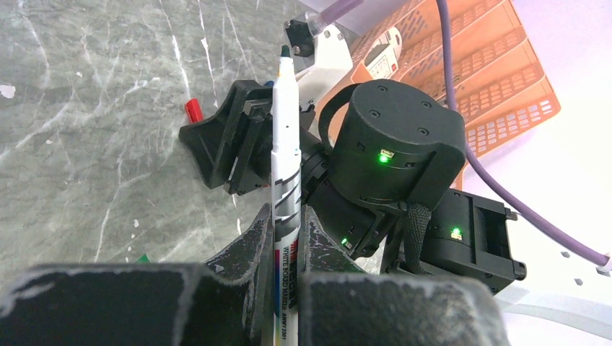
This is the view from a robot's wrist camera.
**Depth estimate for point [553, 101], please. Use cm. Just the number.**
61.1

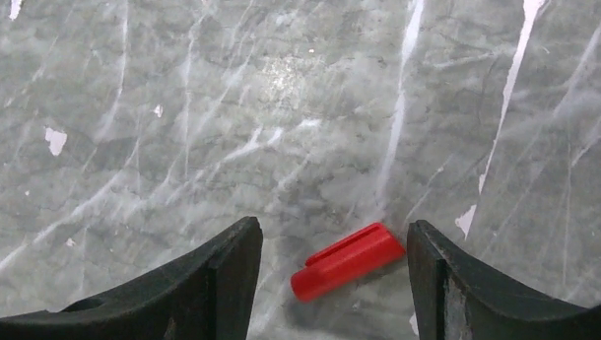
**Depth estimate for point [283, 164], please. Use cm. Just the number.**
16.9

